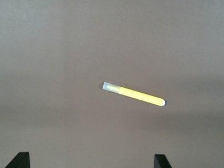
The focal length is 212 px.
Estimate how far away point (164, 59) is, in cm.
42.1
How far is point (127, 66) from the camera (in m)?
0.43
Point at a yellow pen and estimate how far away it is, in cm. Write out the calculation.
Pixel: (133, 94)
Opposite edges: (102, 85), (165, 103)
Apparent size = √((165 − 102)² + (103 − 85)²) = 66 px
Real size ≈ 13.4 cm
Distance = focal length × real size ÷ apparent size = 212 × 13.4 ÷ 66 = 43.0 cm
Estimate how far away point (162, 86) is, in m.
0.43
